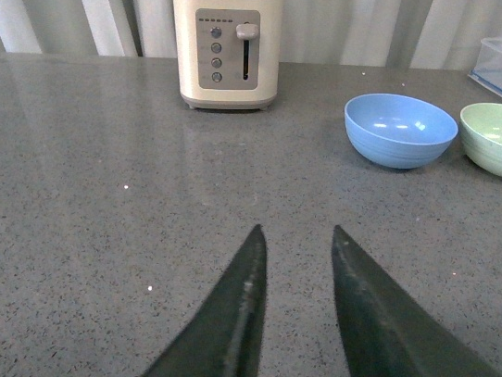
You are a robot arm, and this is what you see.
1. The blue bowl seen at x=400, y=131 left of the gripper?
no
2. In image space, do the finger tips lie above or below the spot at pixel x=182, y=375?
above
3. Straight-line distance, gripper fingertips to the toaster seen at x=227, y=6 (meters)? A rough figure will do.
0.44 m
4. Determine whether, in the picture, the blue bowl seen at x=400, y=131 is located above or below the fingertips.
above
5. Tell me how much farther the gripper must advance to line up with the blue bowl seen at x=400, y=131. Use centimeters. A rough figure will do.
38 cm
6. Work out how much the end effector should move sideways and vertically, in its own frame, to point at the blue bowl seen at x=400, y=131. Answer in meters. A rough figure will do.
0.19 m to the right, 0.15 m down
